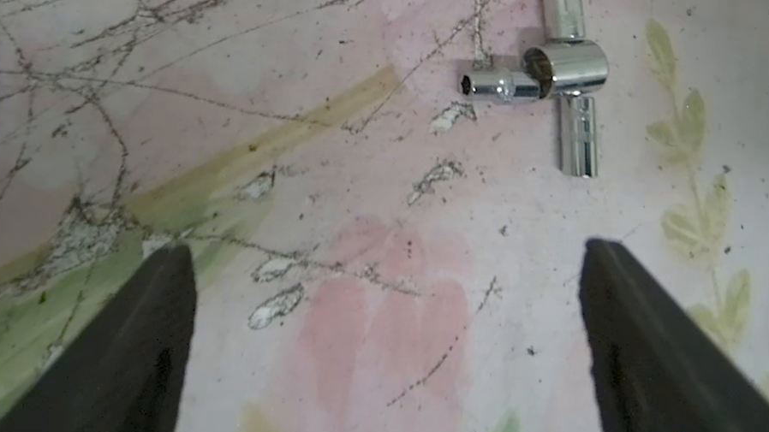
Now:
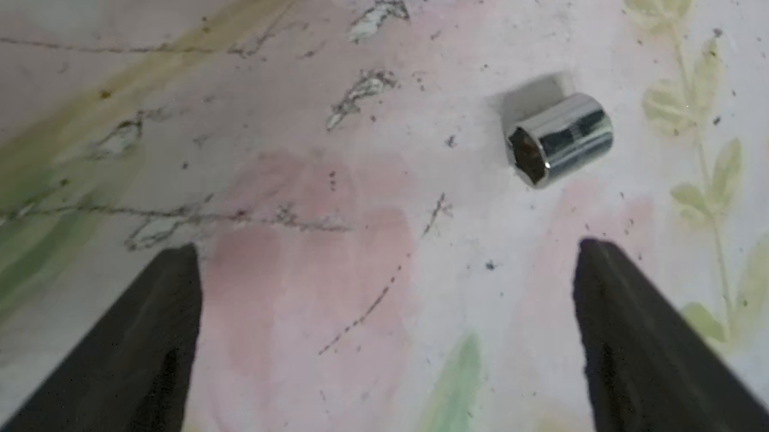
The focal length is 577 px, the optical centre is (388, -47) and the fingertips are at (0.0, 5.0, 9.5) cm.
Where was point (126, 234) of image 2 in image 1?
[253, 267]
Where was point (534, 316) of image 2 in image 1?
[566, 409]
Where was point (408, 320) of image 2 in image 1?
[461, 389]
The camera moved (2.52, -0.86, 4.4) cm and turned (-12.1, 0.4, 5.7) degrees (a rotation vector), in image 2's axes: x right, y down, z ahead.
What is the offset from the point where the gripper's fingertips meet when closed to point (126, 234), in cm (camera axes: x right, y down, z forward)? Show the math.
Same point in image 1: (253, 267)
Lens distortion: small
With the camera's turn undone = (253, 267) rotated by (12.1, -0.4, -5.7) degrees = (284, 135)
Disparity in x = 284 − 126 = 158 px
Pixels from centre = 284 − 388 = -104 px
Depth = (focal length × move right − pixels from centre × move ahead) / disparity = (577 × 2.52 − (-104) × 4.4) / 158 = (1454.04 − (-457.6)) / 158 = 1911.64 / 158 = 12.1 cm
Right of the camera ≈ -5.5 cm
Down from the camera ≈ 5.5 cm
Offset = (right, down, depth) − fingertips = (-5.5, 5.5, 12.1) − (0.0, 5.0, 9.5) = (-5.5, 0.5, 2.6) cm
Between the fingers? no
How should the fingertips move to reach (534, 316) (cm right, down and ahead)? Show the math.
Same point in image 1: (566, 409)
Lens distortion: small
With the camera's turn undone = (566, 409) rotated by (12.1, -0.4, -5.7) degrees = (573, 220)
Disparity in y = 220 − 316 = -96 px
Pixels from centre = 220 − (-47) = 267 px
Depth = (focal length × move down − pixels from centre × move ahead) / disparity = (577 × (-0.86) − 267 × 4.4) / (-96) = (-496.22 − 1174.8) / (-96) = -1671.02 / (-96) = 17.4 cm
Right of the camera ≈ 4.4 cm
Down from the camera ≈ 10.3 cm
Offset = (right, down, depth) − fingertips = (4.4, 10.3, 17.4) − (0.0, 5.0, 9.5) = (4.4, 5.3, 7.9) cm
Between the fingers? no
